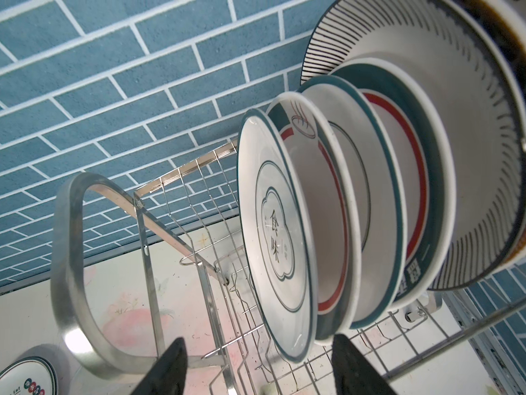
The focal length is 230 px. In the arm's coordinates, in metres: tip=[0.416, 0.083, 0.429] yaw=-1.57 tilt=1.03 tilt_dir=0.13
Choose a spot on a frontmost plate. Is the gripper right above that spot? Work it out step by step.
Frontmost plate: pixel (277, 232)
Where the gripper would land: (280, 355)
Gap right in the picture: about 0.005 m
Gap up in the picture: about 0.080 m
Picture right, in the arm's axes = (cos(yaw), sin(yaw)) = (cos(-1.57), sin(-1.57)) = (0.001, -1.000)
Picture up, in the arm's axes = (-sin(yaw), cos(yaw)) = (1.000, 0.001)
Move = gap right * picture right + gap up * picture up = 0.005 * (0.001, -1.000) + 0.080 * (1.000, 0.001) = (0.080, -0.005) m
Goal = tip + move = (0.416, 0.083) + (0.080, -0.005) = (0.496, 0.078) m
Distance to move = sqrt(0.080^2 + (-0.005)^2) = 0.080 m
Lined up (within 0.02 m)? 0.080 >= 0.02, so no
